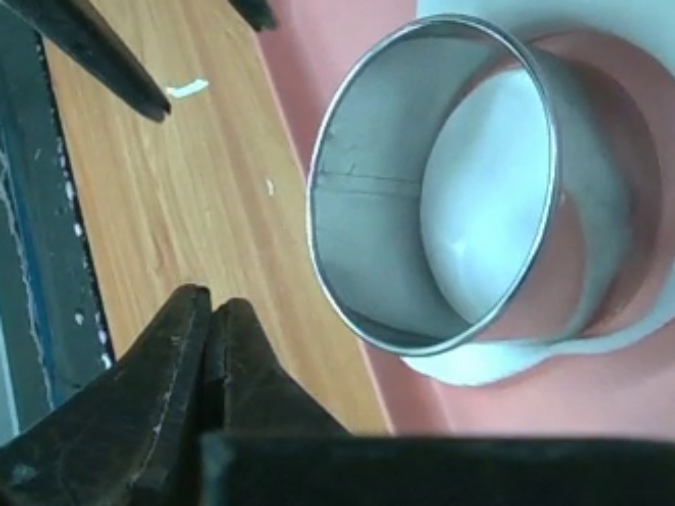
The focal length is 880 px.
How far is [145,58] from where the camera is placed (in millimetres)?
362

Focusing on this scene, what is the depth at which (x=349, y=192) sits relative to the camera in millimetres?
214

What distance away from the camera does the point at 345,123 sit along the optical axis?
205mm

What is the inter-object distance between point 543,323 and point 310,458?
5.86 inches

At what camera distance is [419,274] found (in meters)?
0.22

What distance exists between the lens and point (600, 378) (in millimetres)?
192

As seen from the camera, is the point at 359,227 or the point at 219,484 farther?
the point at 359,227

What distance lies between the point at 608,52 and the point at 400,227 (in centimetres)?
6.5

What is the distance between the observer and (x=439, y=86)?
0.682ft

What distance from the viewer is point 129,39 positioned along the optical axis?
37.7cm

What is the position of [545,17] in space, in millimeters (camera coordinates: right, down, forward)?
(44, -50, 188)

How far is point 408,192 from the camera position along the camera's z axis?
22.4 cm

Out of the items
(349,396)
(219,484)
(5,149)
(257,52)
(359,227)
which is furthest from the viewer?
(5,149)

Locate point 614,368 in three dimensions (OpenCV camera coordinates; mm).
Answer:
(57, 24, 189)

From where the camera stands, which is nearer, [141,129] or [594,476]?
[594,476]

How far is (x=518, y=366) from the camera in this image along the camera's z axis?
20.4 cm

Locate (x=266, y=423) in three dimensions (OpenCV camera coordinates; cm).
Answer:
(-0.8, 1.8, 9.1)

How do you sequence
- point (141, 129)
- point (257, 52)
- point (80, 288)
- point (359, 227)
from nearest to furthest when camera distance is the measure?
point (359, 227) < point (257, 52) < point (141, 129) < point (80, 288)

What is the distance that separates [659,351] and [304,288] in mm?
120

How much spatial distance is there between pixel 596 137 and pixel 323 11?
0.12 meters

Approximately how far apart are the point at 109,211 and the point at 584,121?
0.27 m

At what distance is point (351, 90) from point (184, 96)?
6.03 inches

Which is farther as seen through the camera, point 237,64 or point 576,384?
point 237,64
